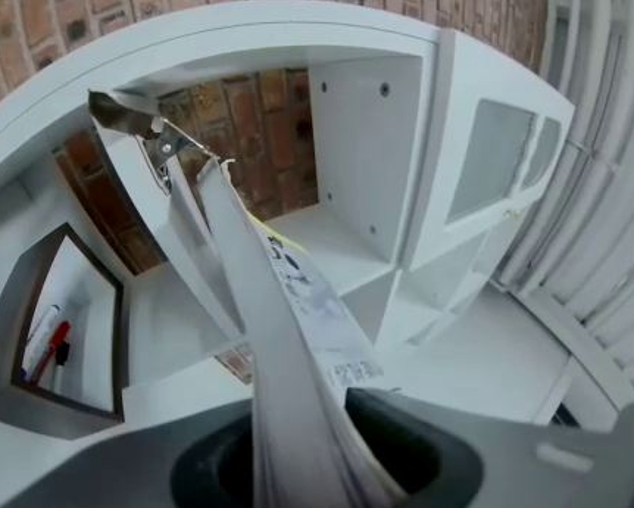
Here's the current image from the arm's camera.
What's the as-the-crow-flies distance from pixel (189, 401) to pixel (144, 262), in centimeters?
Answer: Looks like 34.7 centimeters.
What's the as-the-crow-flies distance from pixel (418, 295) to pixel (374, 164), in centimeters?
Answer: Looks like 61.9 centimeters.
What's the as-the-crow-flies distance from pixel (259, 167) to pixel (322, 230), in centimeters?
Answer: Looks like 19.7 centimeters.
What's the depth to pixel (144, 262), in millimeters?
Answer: Looks like 426 millimeters.
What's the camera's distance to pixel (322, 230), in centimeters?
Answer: It's about 40.1 centimeters away.
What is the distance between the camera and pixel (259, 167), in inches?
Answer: Maybe 17.7 inches.
